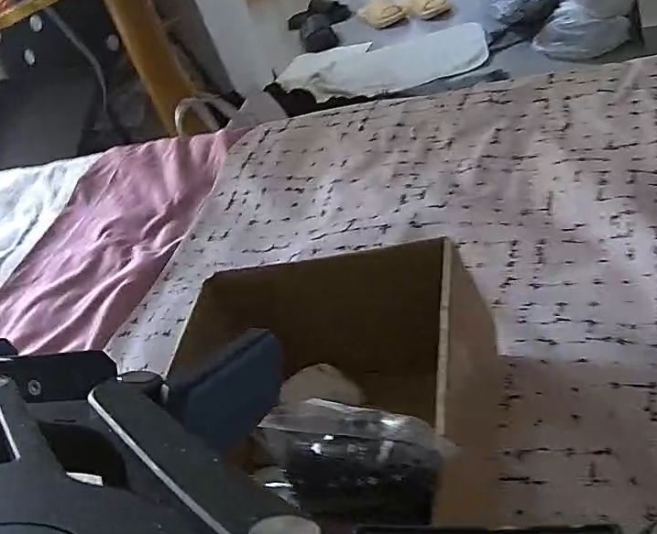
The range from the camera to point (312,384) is 39 cm.
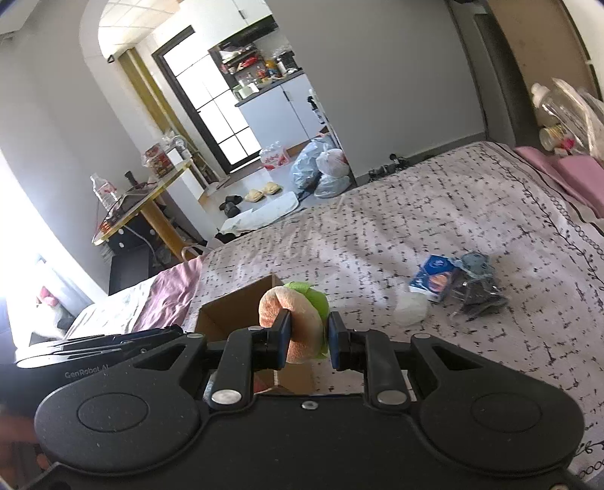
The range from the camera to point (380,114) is 141 cm.
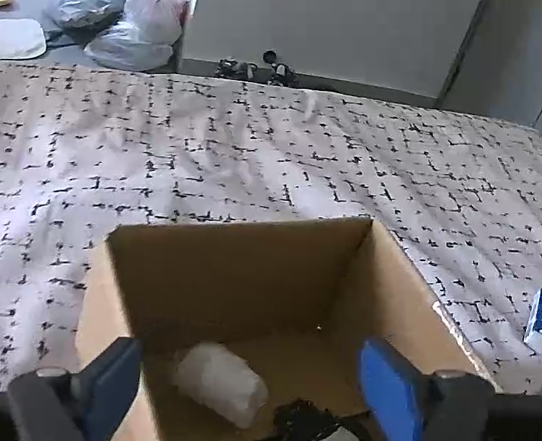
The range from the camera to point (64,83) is 52 cm.
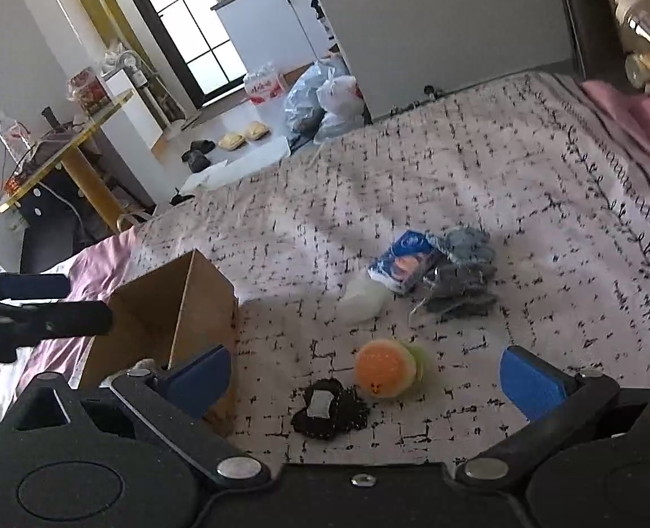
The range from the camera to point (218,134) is 260 cm.
